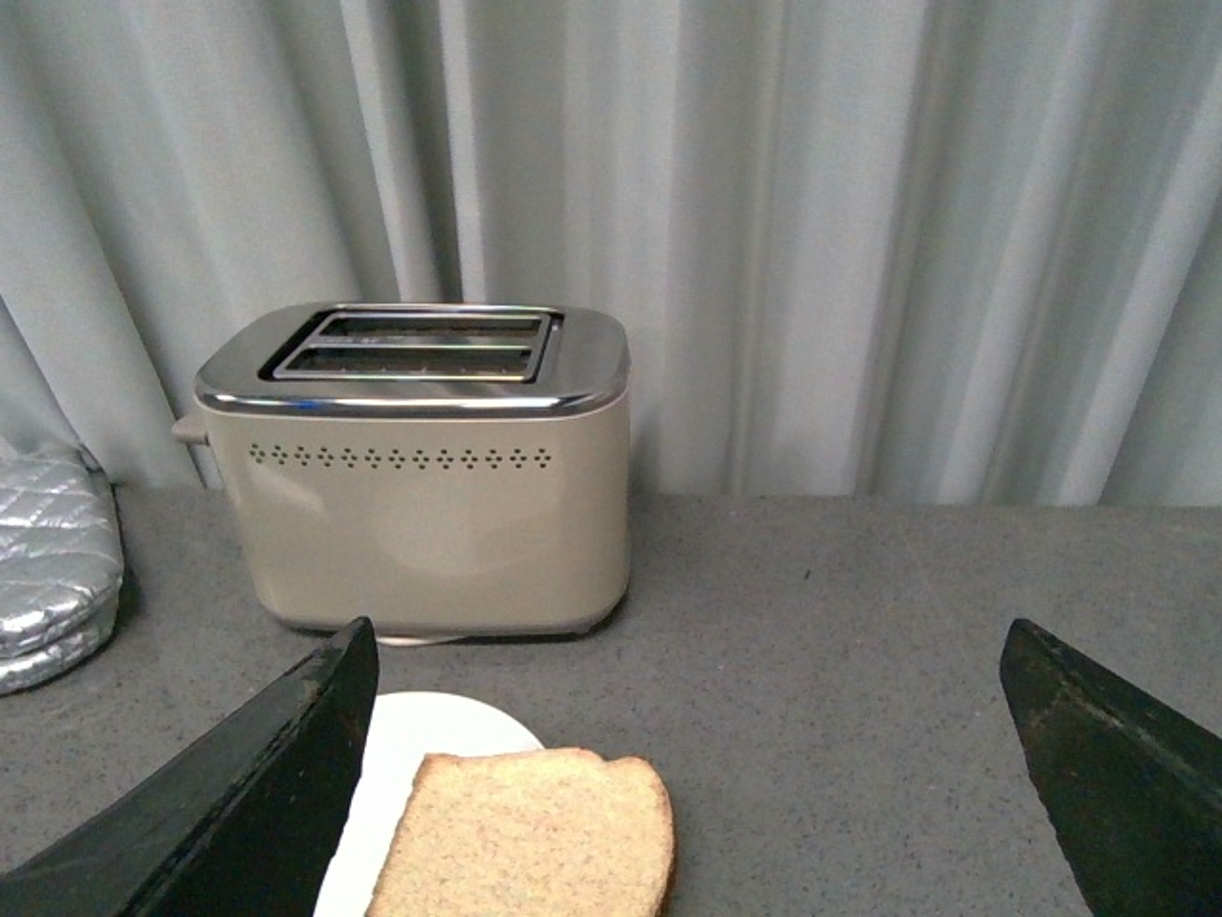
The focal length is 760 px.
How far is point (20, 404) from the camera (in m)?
0.626
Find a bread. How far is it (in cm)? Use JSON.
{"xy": [554, 831], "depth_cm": 35.2}
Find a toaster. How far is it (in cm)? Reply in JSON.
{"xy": [422, 459], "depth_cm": 41.8}
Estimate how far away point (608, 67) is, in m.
0.530
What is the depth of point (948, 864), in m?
0.369
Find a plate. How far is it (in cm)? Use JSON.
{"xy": [413, 725], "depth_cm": 43.3}
